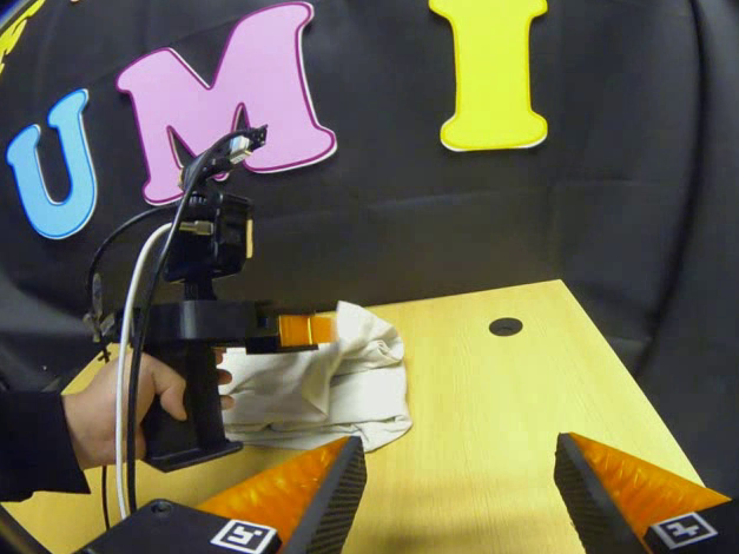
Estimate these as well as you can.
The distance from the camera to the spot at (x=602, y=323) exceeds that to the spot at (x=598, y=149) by 177 millimeters.
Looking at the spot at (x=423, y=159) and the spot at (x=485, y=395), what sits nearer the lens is the spot at (x=485, y=395).
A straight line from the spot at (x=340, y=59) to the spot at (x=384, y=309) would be 507 millimeters long.
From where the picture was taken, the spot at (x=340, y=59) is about 464 millimeters away.
